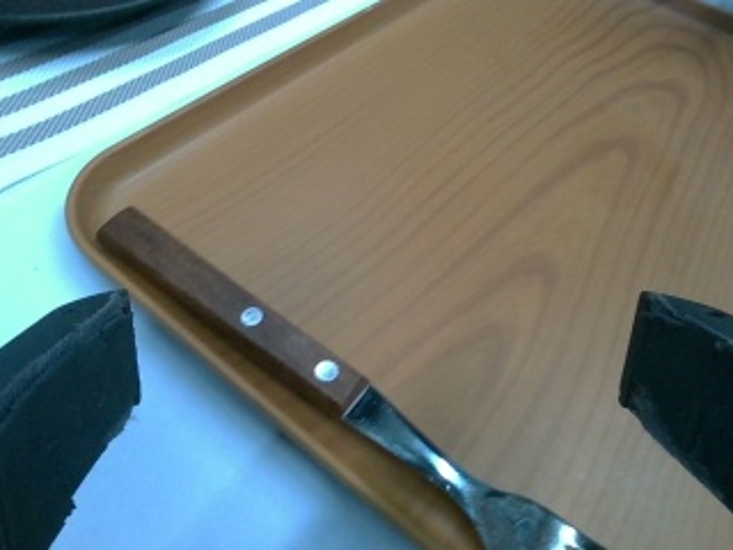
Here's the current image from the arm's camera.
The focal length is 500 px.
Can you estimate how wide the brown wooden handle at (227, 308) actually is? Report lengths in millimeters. about 14 millimeters
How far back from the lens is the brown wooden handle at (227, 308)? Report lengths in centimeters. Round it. about 14 centimeters
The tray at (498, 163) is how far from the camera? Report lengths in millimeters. about 215 millimeters
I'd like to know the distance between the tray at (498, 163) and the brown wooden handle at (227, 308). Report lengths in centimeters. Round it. about 14 centimeters
